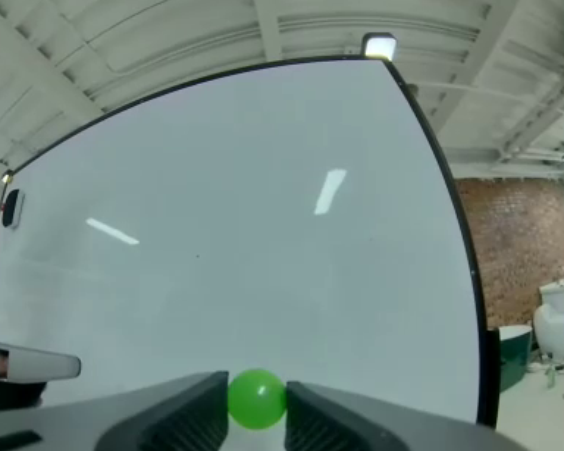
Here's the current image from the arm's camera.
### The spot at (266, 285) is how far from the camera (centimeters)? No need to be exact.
about 30 centimeters

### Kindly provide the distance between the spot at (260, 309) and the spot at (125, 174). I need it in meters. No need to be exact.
about 0.37 meters

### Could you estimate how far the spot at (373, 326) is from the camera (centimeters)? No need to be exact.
about 27 centimeters

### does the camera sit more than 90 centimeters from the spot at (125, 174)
nope

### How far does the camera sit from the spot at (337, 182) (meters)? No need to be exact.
about 0.35 meters

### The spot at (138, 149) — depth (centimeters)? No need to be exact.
about 40 centimeters

